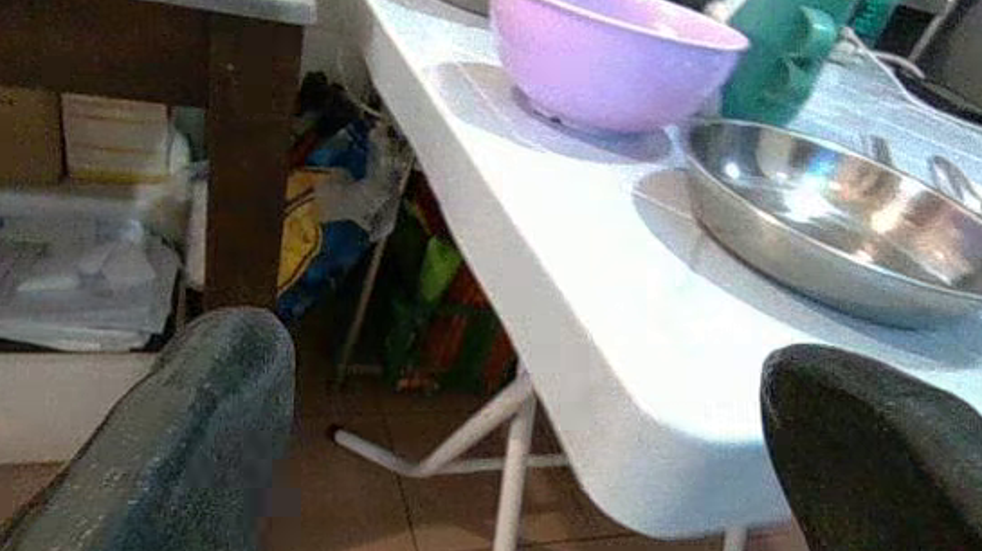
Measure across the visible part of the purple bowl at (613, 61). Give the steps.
Physical size ≈ 12.2 cm
Edge pixels: (492, 23), (714, 93)
Size in pixels = √((714 − 492)² + (93 − 23)²) = 233 px
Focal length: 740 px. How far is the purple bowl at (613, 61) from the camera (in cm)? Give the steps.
Depth = focal length × physical size ÷ size in pixels = 740 × 12.2 ÷ 233 = 38.7 cm
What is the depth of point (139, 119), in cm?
101.9
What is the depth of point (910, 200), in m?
0.37
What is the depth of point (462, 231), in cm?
35.7
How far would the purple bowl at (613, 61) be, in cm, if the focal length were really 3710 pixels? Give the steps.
Depth = focal length × physical size ÷ size in pixels = 3710 × 12.2 ÷ 233 = 194.3 cm
